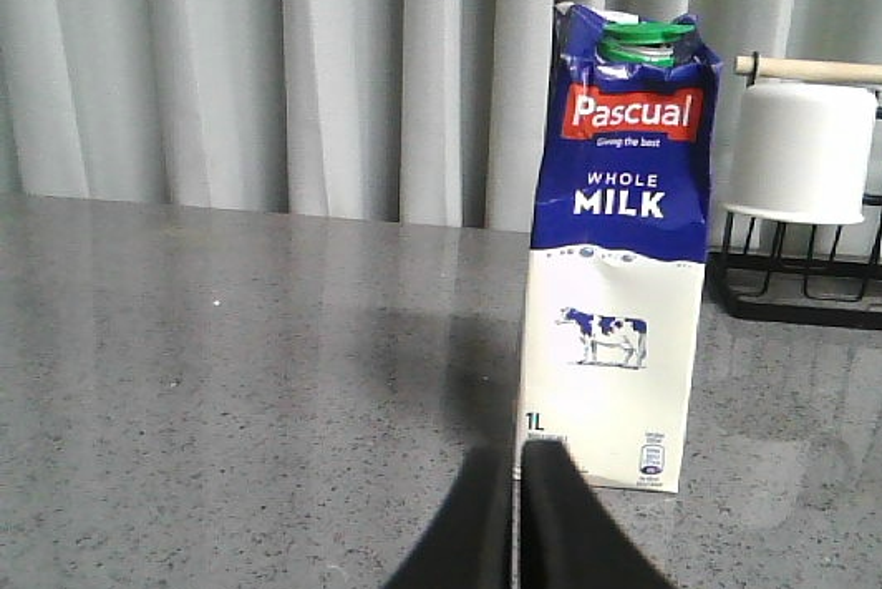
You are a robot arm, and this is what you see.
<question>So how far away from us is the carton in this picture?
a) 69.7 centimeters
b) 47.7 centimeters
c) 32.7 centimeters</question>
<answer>c</answer>
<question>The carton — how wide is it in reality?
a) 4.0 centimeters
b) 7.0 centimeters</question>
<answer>b</answer>
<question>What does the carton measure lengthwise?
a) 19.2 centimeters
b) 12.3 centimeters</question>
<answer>a</answer>
